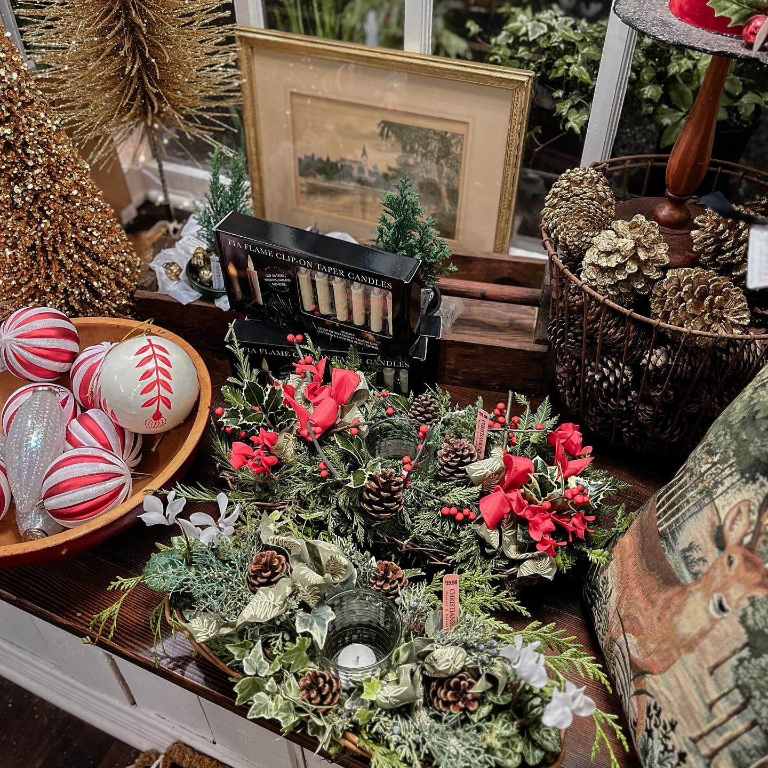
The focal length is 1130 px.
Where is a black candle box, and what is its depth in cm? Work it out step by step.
Pixel: (285, 355)
Opposite edges: (225, 341), (436, 373)
Size in pixels = sqrt((436 - 225)^2 + (373 - 341)^2) = 213 px
Physical size ≈ 19.7 cm
Depth = focal length * physical size / size in pixels = 1130 * 19.7 / 213 = 104.5 cm
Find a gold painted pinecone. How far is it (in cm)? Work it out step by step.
Pixel: (700, 303)
Opposite edges: (654, 289), (749, 316)
Size in pixels = sqrt((749 - 654)^2 + (316 - 289)^2) = 99 px
Physical size ≈ 7.7 cm
Depth = focal length * physical size / size in pixels = 1130 * 7.7 / 99 = 87.9 cm
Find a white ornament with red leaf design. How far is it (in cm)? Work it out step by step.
Pixel: (148, 385)
Opposite edges: (97, 381), (199, 388)
Size in pixels = sqrt((199 - 97)^2 + (388 - 381)^2) = 102 px
Physical size ≈ 8.6 cm
Depth = focal length * physical size / size in pixels = 1130 * 8.6 / 102 = 95.3 cm
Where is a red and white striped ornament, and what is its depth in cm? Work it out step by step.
Pixel: (85, 485)
Opposite edges: (44, 504), (126, 465)
Size in pixels = sqrt((126 - 44)^2 + (504 - 465)^2) = 91 px
Physical size ≈ 7.3 cm
Depth = focal length * physical size / size in pixels = 1130 * 7.3 / 91 = 90.6 cm
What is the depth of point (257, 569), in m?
0.85
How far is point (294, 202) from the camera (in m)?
1.24
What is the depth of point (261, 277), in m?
1.01
